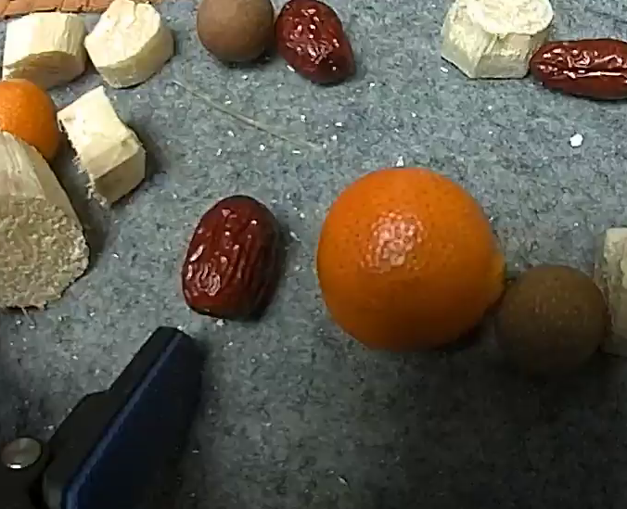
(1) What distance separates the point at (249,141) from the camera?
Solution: 15.0 cm
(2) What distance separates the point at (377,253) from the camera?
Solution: 9.6 cm
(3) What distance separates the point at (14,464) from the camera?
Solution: 7.4 cm
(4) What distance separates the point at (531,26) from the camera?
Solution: 13.1 cm
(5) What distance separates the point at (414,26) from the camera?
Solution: 16.0 cm
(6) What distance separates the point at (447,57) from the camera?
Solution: 14.9 cm
